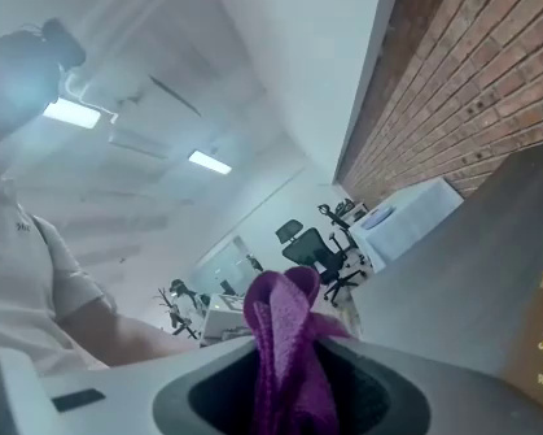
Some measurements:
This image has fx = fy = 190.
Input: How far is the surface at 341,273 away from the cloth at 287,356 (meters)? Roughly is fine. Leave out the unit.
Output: 2.75
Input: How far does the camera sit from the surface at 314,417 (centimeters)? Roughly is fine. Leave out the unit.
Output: 5
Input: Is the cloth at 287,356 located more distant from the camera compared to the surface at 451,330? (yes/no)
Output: No
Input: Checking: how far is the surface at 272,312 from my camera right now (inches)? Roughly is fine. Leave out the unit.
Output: 4
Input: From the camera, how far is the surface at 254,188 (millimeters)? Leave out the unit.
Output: 4570
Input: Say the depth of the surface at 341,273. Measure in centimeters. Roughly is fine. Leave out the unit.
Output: 254
